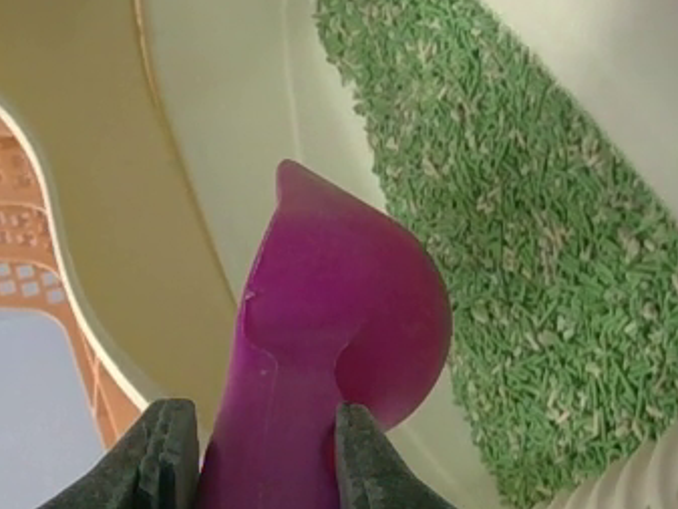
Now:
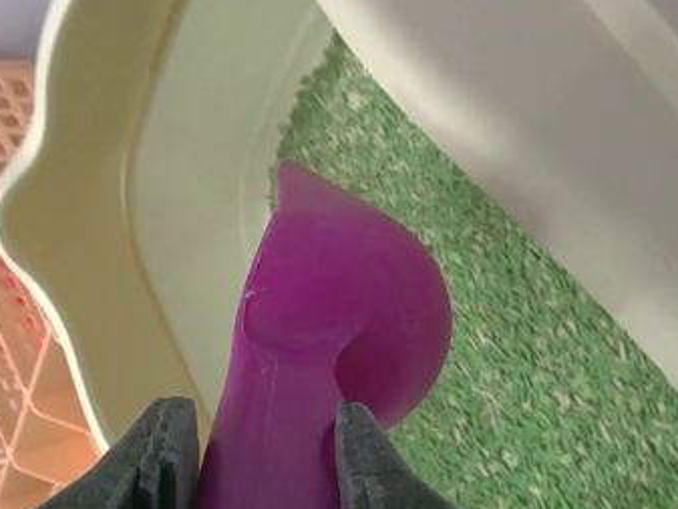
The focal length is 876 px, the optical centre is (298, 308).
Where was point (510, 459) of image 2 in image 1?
[564, 328]
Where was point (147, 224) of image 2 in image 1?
[165, 52]
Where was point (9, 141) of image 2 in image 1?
out of view
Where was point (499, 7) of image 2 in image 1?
out of view
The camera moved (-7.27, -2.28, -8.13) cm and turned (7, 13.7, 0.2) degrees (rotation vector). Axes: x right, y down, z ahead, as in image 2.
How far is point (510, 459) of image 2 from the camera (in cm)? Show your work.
Match in image 1: (564, 328)
Lens distortion: small
Without the rotation = (564, 328) rotated by (-7, -13.7, -0.2) degrees = (348, 433)
Shift in x = 348 - 510 = -162 px
Pixels from centre = 348 - 298 = 50 px
Depth = (focal length · move right - pixels from centre · move ahead) / shift = (876 · (-7.27) - 50 · (-8.13)) / (-162) = (-6368.52 - (-406.5)) / (-162) = -5962.02 / (-162) = 36.8 cm
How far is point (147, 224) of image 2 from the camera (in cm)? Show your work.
Match in image 1: (165, 52)
Lens distortion: small
Without the rotation = (165, 52) rotated by (-7, -13.7, -0.2) degrees = (-56, 153)
Shift in x = -56 - 147 = -203 px
Pixels from centre = -56 - 298 = -354 px
Depth = (focal length · move right - pixels from centre · move ahead) / shift = (876 · (-7.27) - (-354) · (-8.13)) / (-203) = (-6368.52 - 2878.02) / (-203) = -9246.54 / (-203) = 45.5 cm
